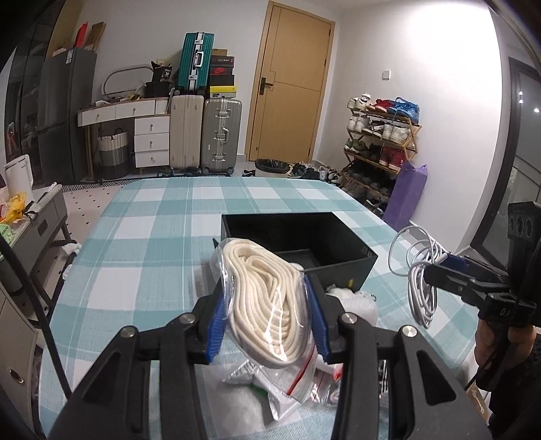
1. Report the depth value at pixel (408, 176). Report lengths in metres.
1.17 m
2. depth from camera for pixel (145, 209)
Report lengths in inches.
15 in
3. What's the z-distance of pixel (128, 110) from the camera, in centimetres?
130 cm
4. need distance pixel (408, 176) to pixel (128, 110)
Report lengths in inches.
90 in
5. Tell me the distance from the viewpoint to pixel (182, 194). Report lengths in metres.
0.47 m
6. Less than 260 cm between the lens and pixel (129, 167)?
Yes
